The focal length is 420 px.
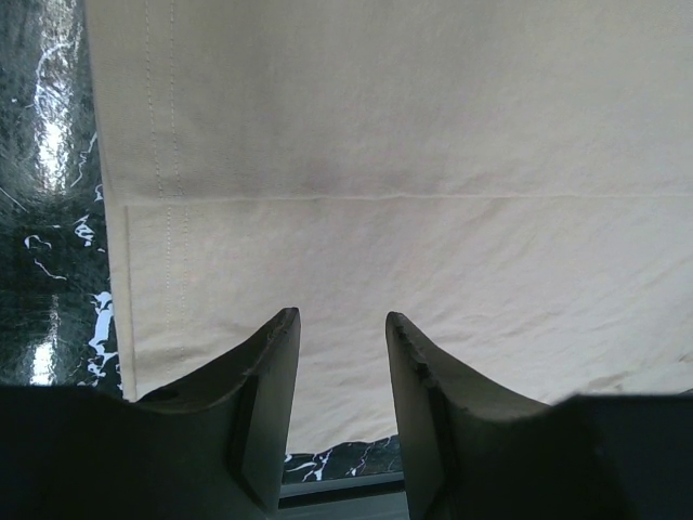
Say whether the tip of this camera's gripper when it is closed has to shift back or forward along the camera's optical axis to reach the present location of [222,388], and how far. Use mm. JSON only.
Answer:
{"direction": "back", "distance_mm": 72}

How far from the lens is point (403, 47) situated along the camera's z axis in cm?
15.5

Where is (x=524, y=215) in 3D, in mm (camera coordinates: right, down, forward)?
(96, -27, 229)

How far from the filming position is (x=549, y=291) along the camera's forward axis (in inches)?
11.16

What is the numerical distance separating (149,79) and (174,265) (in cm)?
7.7

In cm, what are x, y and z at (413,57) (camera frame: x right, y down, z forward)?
(2.5, -7.8, 15.9)

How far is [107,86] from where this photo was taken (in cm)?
13.4

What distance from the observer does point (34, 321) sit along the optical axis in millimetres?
178

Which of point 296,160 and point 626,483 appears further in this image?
point 296,160

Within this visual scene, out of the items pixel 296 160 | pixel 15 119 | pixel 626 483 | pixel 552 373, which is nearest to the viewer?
pixel 626 483

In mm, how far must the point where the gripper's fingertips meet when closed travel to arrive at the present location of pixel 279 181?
64

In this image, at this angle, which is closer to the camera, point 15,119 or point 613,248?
point 15,119

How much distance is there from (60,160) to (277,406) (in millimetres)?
115

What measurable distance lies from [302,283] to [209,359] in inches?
2.62

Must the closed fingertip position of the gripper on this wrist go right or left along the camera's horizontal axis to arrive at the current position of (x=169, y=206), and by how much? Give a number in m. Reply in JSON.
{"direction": "left", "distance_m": 0.068}

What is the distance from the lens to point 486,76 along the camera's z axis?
0.17 meters

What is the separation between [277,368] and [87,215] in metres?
0.11

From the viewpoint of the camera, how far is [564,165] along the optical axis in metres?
0.22

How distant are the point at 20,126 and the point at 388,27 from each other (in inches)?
4.99

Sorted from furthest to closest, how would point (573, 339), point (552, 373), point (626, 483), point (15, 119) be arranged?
point (552, 373) > point (573, 339) > point (15, 119) > point (626, 483)

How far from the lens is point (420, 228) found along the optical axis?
212mm

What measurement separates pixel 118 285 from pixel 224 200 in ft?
0.20

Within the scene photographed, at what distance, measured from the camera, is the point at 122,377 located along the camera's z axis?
0.21 metres

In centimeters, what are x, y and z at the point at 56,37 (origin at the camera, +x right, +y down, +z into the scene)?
(-8.6, -6.7, 12.3)

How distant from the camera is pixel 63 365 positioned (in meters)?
0.20

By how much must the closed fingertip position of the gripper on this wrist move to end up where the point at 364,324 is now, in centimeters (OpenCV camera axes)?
(1.1, 1.6, 9.6)

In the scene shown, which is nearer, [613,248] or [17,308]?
[17,308]
